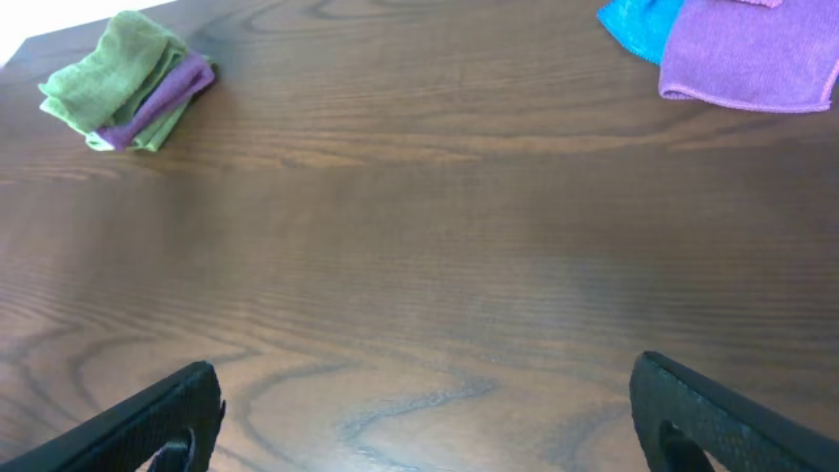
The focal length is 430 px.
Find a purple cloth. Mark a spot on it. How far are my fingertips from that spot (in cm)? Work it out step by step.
Where the fingertips would meet: at (414, 390), depth ~ 9.5 cm
Purple cloth: at (190, 76), depth ~ 50.7 cm
Ahead = object depth - fingertip depth = 50.7 - 9.5 = 41.2 cm
Right of the fingertips ~ -27.0 cm
Down from the fingertips ~ -22.4 cm
Straight-line distance = sqrt(ahead**2 + right**2 + down**2) = sqrt(41.2**2 + (-27.0)**2 + (-22.4)**2) = 54.1 cm
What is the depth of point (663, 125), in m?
0.314
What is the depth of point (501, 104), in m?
0.373
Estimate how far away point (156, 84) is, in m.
0.497
